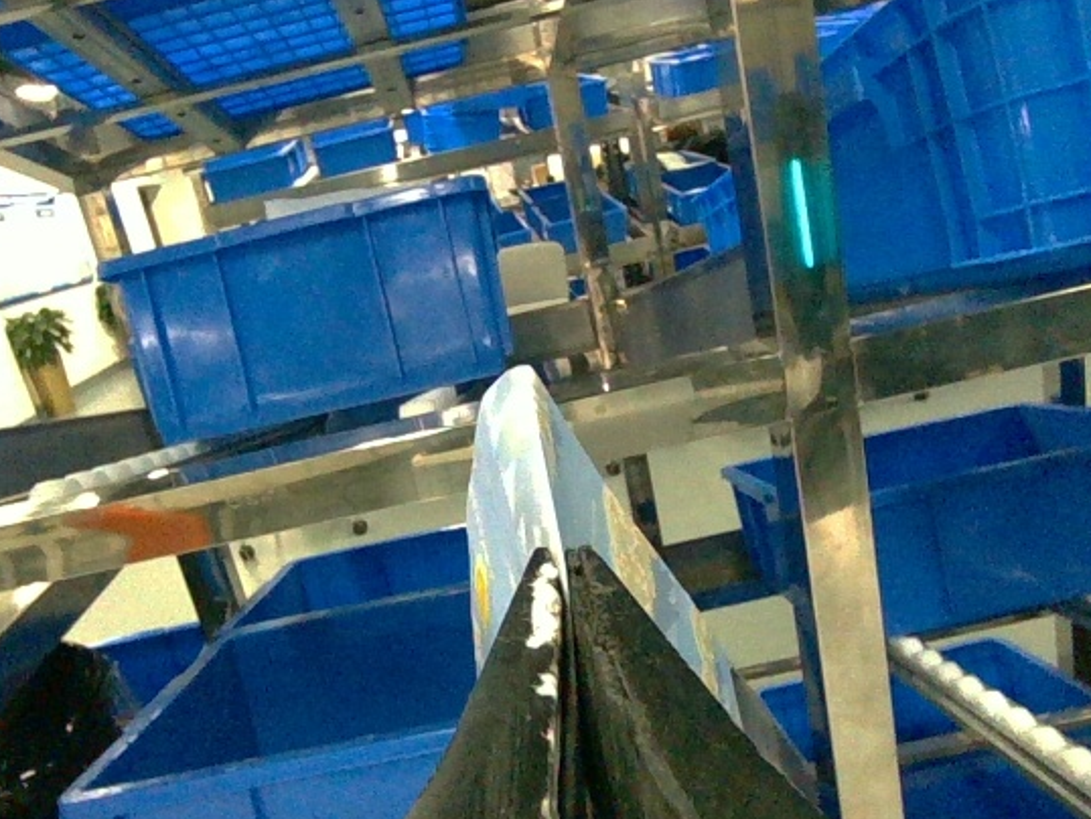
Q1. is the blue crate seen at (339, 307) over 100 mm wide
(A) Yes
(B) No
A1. A

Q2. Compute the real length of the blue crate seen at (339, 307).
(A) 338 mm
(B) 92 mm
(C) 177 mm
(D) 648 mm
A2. A

